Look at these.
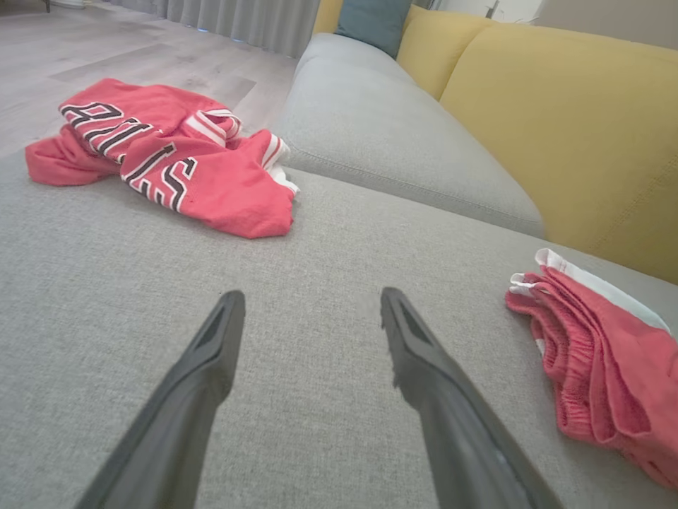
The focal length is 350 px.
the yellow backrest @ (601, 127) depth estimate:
0.697 m
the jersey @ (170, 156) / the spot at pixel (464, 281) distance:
0.272 m
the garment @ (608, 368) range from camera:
0.201 m
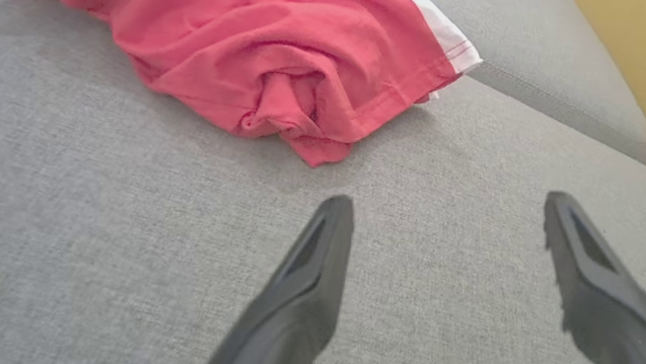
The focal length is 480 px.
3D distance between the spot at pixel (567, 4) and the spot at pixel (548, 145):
0.764 m
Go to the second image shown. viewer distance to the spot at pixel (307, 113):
0.265 m
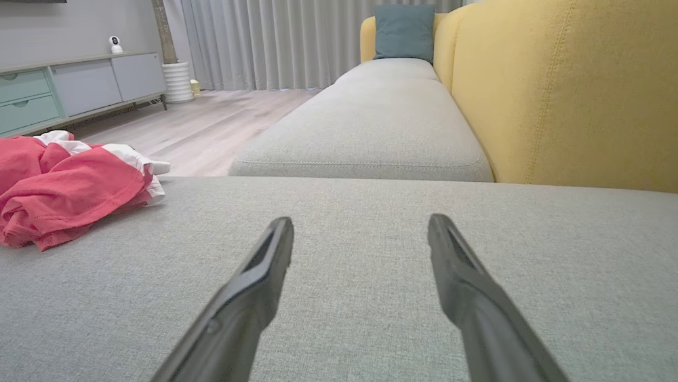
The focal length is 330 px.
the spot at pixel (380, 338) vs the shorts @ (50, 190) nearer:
the spot at pixel (380, 338)
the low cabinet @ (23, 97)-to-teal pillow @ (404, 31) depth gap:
0.621 m
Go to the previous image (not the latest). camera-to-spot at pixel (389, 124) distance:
0.326 m
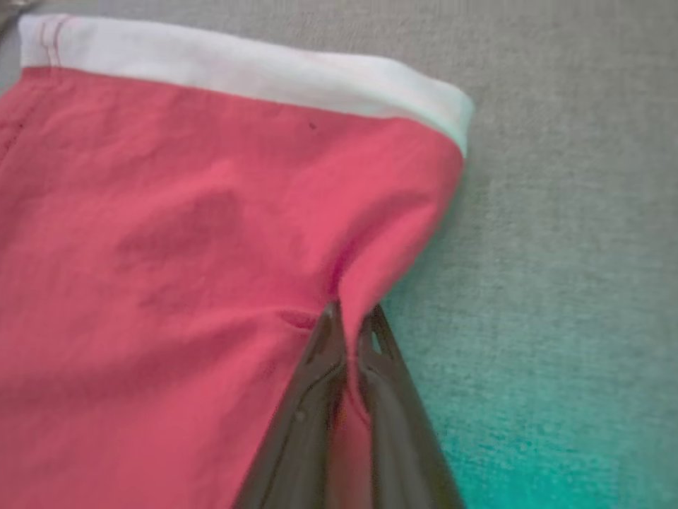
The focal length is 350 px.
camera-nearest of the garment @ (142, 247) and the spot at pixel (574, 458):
the spot at pixel (574, 458)
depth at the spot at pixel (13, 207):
0.106 m
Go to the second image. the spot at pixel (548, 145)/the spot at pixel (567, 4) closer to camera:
the spot at pixel (548, 145)
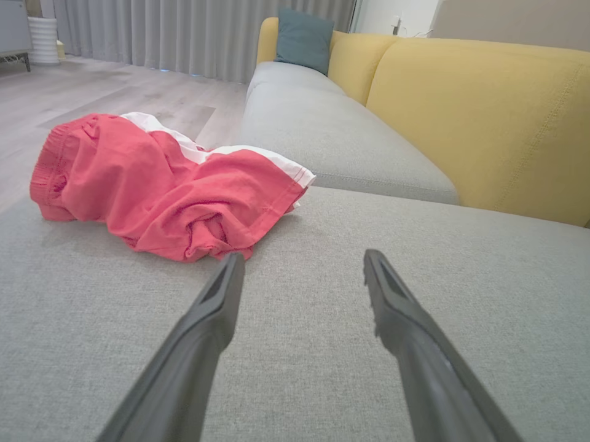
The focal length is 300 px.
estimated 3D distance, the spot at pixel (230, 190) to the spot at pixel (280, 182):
0.068 m
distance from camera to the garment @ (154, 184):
0.301 m
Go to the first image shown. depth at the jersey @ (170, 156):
0.278 m
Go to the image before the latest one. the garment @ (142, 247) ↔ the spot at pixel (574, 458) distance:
0.128 m
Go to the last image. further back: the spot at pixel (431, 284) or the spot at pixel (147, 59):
the spot at pixel (147, 59)
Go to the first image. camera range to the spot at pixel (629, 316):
0.278 m
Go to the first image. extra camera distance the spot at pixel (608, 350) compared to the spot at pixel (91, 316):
0.031 m
